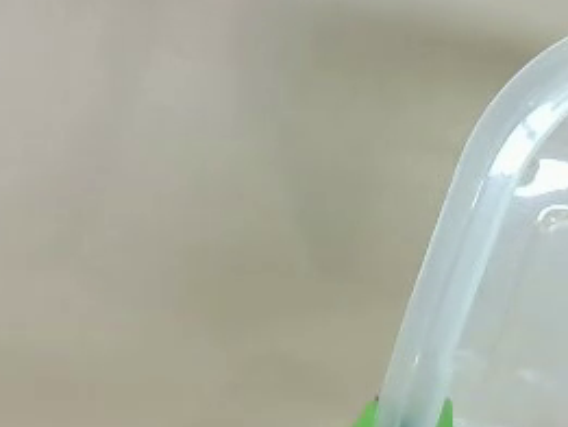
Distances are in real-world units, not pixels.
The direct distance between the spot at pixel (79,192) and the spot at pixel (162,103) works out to 2.0 inches.
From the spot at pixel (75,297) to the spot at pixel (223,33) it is 4.9 inches.
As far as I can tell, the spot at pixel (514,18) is 12.0 inches from the camera.
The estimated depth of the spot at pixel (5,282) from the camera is 12.8 inches.
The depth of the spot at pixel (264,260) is 12.7 inches.
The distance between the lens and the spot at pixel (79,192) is 12.5 inches.
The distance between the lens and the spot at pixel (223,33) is 12.1 inches.
